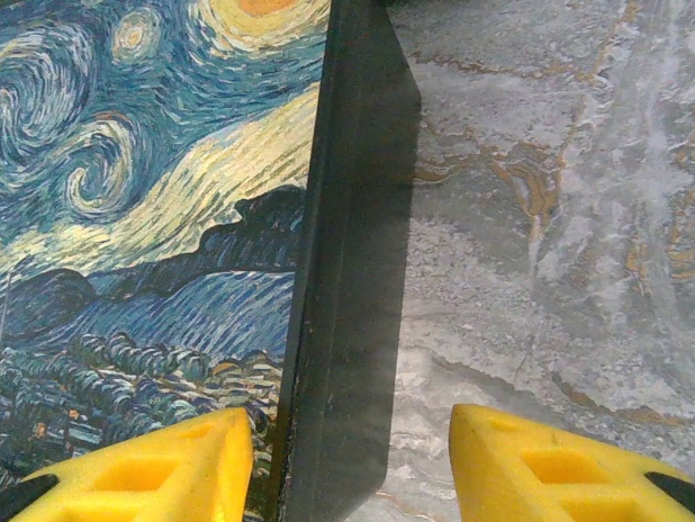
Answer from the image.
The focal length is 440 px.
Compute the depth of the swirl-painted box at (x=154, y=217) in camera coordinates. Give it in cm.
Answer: About 11.6 cm.
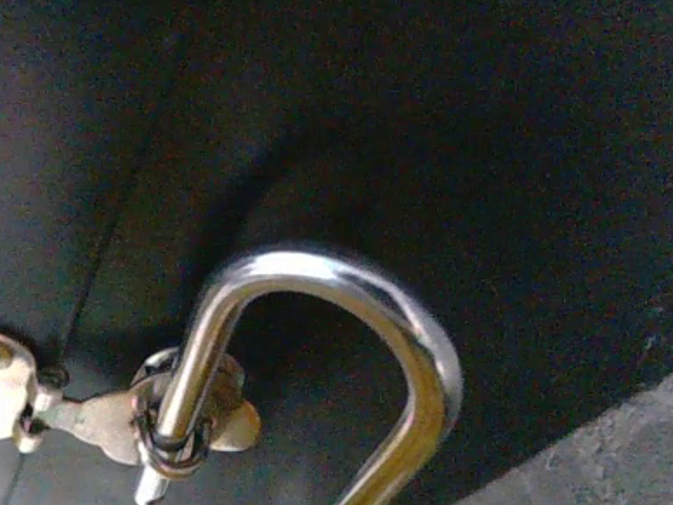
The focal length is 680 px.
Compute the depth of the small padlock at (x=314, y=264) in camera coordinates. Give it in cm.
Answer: About 5.4 cm.
